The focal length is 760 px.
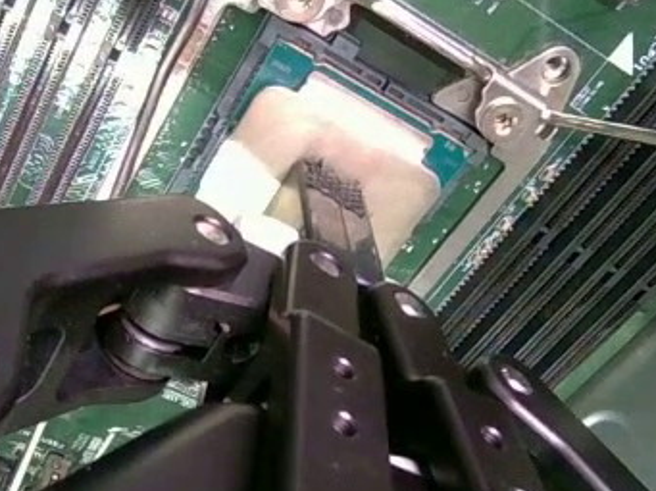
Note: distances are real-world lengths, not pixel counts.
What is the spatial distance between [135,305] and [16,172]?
61mm

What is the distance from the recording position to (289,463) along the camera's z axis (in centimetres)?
7.4

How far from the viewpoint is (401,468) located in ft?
0.312

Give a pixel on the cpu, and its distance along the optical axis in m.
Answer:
(270, 160), 0.148 m

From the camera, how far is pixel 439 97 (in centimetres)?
15.0

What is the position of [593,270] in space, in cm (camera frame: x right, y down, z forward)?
(6.0, 0.6, 17.7)

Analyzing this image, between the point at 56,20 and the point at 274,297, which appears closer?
the point at 274,297

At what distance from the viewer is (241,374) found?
112 mm

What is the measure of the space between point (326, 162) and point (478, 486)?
3.23 inches

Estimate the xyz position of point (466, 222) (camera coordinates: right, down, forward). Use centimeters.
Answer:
(3.0, -0.5, 16.8)

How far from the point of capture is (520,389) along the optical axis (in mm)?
118

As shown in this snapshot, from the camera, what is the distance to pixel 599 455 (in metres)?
0.114

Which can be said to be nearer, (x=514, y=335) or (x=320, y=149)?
(x=320, y=149)

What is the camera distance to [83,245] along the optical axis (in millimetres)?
93

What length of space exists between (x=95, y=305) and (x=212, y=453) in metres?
0.030

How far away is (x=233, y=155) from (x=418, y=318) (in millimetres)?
49

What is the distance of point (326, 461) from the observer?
2.98 inches

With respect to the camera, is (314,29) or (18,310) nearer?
(18,310)
